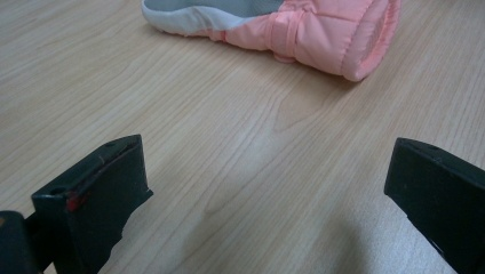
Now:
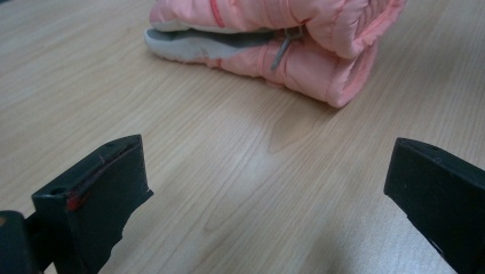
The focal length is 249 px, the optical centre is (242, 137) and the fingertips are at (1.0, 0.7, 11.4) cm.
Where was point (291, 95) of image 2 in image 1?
[300, 70]
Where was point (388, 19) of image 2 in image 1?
out of view
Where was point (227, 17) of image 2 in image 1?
out of view
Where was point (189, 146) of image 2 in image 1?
[189, 124]
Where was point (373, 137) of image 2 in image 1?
[388, 116]
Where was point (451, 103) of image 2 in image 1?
[476, 79]
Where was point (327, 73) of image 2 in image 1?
[344, 42]
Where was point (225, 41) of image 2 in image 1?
[231, 9]
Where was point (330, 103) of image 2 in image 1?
[345, 76]
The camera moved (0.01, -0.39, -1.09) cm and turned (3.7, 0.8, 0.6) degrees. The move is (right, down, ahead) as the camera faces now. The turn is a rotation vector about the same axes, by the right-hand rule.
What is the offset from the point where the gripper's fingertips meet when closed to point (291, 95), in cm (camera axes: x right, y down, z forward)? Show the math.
Match in image 1: (300, 70)
Lens distortion: small
With the camera's turn undone = (300, 70) rotated by (-3.7, -0.8, -0.6) degrees = (295, 87)
Parallax in y = 87 − 95 = -8 px, too small to triangulate
Depth by eye ≈ 18.6 cm
Right of the camera = (x − centre x) × depth / focal length = (291 − 242) × 18.6 / 249 = 3.7 cm
Down from the camera = (y − centre y) × depth / focal length = (95 − 137) × 18.6 / 249 = -3.1 cm
From the fingertips = (right, down, depth) − fingertips = (3.7, -3.1, 18.6) − (1.0, 0.7, 11.4) = (2.7, -3.8, 7.2) cm
Would the fingertips close on that exact spot? no
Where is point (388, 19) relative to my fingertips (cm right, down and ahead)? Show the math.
Match in image 1: out of view, so can't triangulate
Depth by eye ≈ 14.5 cm
Right of the camera = (x − centre x) × depth / focal length = (388 − 242) × 14.5 / 249 = 8.5 cm
Down from the camera = (y − centre y) × depth / focal length = (19 − 137) × 14.5 / 249 = -6.9 cm
From the fingertips = (right, down, depth) − fingertips = (8.5, -6.9, 14.5) − (1.0, 0.7, 11.4) = (7.5, -7.6, 3.1) cm
Would the fingertips close on that exact spot? no
